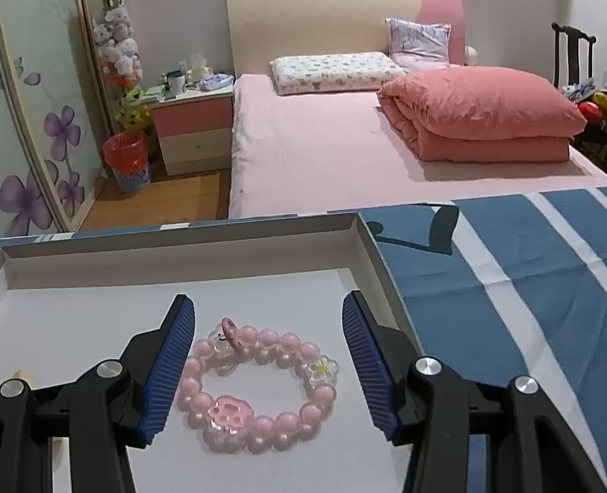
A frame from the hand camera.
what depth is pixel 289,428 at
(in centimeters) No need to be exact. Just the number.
16
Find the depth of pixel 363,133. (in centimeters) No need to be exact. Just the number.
119
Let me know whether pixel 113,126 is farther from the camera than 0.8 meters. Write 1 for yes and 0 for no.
1
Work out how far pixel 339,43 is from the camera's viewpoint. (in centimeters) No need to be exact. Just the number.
175
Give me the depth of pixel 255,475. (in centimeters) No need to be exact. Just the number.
15
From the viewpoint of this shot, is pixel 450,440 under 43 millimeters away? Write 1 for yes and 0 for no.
0
